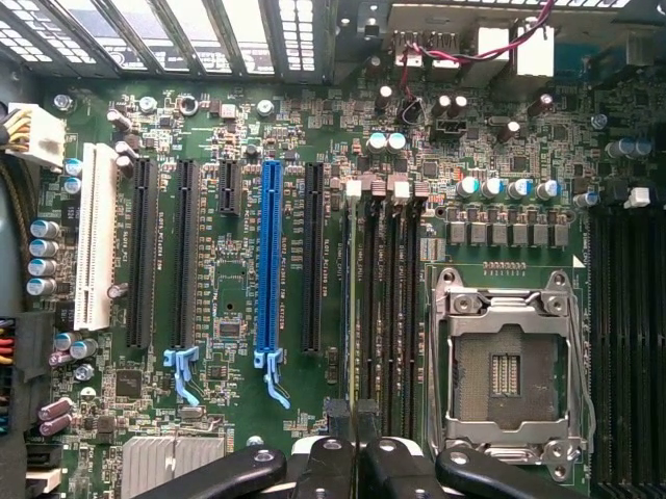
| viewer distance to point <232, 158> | 20.4 cm |
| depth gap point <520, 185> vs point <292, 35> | 3.4 cm |
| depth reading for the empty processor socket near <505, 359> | 20.0 cm |
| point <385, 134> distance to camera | 20.7 cm |
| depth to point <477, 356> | 20.0 cm |
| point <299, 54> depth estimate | 18.1 cm |
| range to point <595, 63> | 20.7 cm |
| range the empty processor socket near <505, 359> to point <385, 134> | 12.6 cm |
